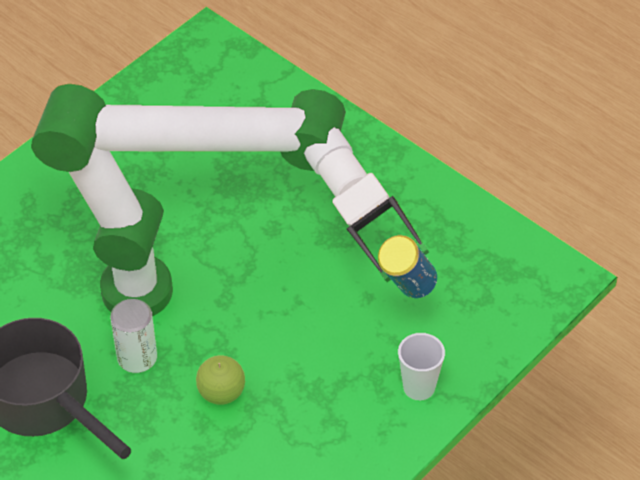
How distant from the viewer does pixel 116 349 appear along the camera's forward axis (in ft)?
9.859

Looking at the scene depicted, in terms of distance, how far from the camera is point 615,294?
4.197m

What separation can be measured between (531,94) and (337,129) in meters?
1.633

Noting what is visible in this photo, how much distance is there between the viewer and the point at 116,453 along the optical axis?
9.189ft

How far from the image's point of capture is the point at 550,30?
4.722 metres

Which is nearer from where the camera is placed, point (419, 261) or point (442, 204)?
point (419, 261)

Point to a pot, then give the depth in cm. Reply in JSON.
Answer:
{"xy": [46, 382], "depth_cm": 301.5}

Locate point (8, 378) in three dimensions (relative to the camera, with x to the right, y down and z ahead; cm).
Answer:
(-51.0, 22.7, 302.1)

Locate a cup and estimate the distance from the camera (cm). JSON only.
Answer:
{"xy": [420, 364], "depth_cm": 300.5}

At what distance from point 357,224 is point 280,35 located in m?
1.829

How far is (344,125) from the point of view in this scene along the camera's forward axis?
3.369m

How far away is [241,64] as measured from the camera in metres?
3.465

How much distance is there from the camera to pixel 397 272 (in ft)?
9.368

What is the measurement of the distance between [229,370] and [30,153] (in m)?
0.649

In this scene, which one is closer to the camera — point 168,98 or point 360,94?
point 168,98

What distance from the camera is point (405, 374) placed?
2945 mm

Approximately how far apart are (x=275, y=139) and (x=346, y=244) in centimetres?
29.5

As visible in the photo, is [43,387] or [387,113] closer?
[43,387]

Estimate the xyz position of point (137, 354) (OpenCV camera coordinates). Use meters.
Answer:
(-0.295, 0.185, 2.987)
